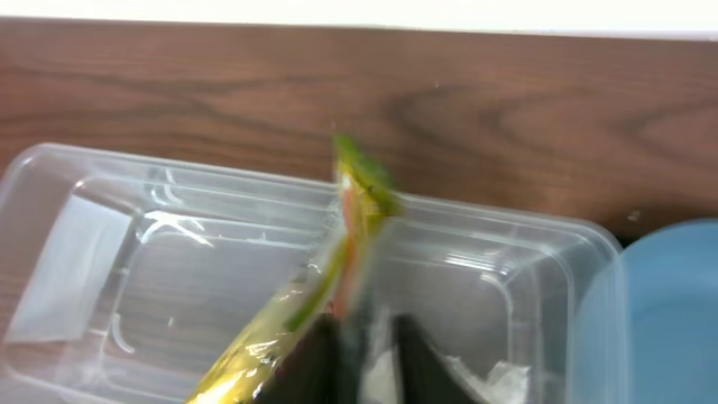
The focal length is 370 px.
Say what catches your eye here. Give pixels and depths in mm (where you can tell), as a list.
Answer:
- tub [493, 225]: 280 mm
- wrapper [303, 297]

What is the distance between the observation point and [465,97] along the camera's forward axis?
33.0 cm

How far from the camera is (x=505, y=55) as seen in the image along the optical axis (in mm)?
344

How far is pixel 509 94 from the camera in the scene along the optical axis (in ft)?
1.07

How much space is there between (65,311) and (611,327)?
37.2 cm

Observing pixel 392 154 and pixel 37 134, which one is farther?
pixel 37 134

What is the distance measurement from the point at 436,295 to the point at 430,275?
0.01 meters

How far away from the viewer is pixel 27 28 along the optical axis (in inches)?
16.11

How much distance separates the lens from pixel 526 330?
248 mm

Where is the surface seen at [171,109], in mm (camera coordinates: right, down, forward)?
(-184, -91, 350)

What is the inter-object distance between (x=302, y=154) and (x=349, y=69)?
0.10 meters

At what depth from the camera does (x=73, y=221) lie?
0.23 metres

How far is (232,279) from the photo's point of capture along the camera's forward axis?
279mm

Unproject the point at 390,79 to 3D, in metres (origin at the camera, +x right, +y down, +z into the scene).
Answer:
(0.028, -0.117, 0.344)

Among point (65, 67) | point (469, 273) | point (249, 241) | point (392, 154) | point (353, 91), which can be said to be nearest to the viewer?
point (469, 273)

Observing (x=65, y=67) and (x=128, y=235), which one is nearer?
(x=128, y=235)

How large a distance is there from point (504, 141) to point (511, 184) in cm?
4.0

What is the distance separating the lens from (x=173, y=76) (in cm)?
36.5
